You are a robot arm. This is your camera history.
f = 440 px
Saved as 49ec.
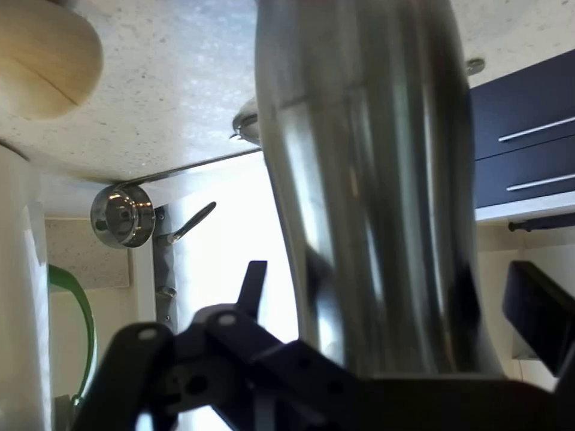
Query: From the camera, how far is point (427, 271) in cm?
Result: Around 15.0cm
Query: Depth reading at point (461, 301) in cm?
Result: Around 15.3cm
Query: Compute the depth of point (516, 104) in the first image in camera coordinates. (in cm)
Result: Around 121.2cm
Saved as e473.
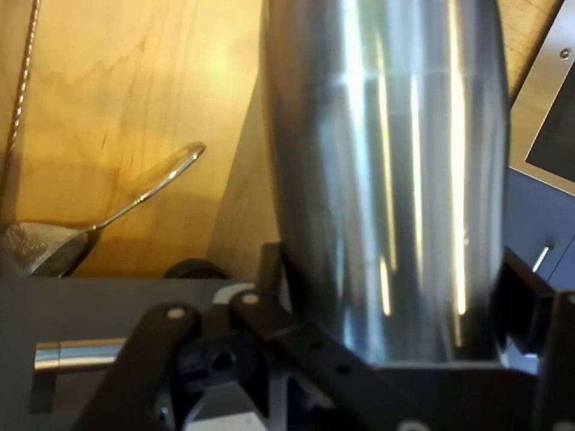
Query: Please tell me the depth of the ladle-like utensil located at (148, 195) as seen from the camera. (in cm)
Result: Around 43.4cm
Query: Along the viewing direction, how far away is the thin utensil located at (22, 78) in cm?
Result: Around 35.5cm
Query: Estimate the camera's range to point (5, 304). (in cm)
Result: Around 28.2cm
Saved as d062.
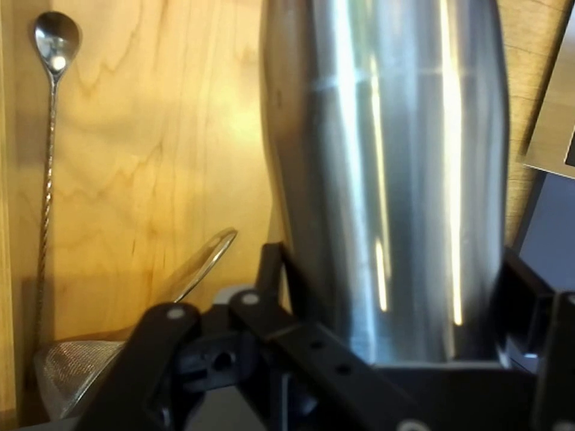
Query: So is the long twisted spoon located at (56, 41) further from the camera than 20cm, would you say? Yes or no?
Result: Yes
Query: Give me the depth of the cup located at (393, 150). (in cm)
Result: Around 11.5cm
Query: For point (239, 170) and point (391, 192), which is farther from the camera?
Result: Point (239, 170)
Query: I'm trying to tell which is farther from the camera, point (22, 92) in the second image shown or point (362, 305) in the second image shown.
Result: Point (22, 92) in the second image shown
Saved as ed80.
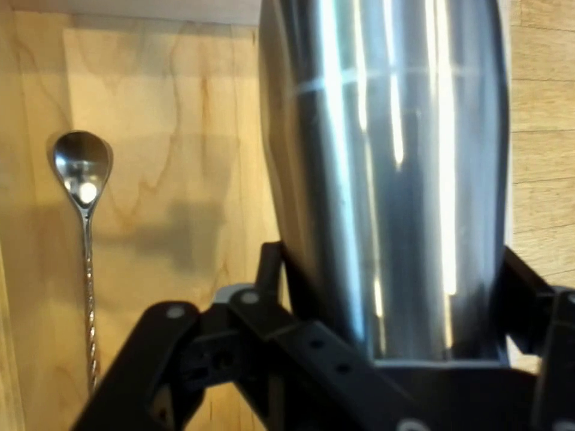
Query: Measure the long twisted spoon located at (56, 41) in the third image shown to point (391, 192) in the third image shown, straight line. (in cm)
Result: Around 28.4cm
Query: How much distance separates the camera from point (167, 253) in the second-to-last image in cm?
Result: Around 40.2cm
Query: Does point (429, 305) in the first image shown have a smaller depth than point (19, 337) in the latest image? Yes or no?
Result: Yes
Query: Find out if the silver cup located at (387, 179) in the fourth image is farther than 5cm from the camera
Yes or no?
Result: Yes
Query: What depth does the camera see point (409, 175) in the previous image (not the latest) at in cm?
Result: Around 11.7cm
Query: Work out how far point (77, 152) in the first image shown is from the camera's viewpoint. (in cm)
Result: Around 34.2cm
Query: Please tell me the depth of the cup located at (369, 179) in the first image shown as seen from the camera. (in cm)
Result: Around 14.9cm
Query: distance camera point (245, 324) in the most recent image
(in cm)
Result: Around 10.8cm
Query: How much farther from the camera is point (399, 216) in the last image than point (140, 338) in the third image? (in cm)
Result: 2.3cm
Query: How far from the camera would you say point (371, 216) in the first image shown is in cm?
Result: Around 14.9cm
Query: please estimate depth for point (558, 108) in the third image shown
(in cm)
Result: Around 131.2cm
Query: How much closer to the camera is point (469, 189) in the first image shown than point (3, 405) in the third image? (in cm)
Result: 13.4cm
